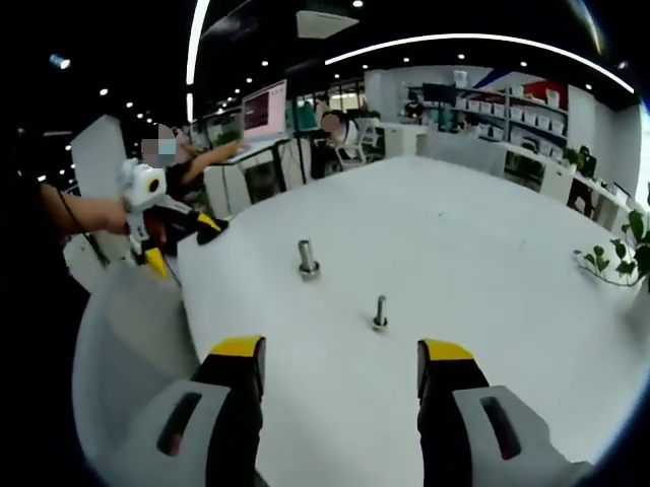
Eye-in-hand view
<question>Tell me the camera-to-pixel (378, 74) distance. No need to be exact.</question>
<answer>approximately 128 inches</answer>
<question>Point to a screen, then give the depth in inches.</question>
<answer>(262, 111), 28 inches</answer>
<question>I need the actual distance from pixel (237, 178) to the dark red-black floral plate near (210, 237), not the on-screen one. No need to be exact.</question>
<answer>no dark red-black floral plate in view</answer>
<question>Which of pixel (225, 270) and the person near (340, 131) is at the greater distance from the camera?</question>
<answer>the person near (340, 131)</answer>
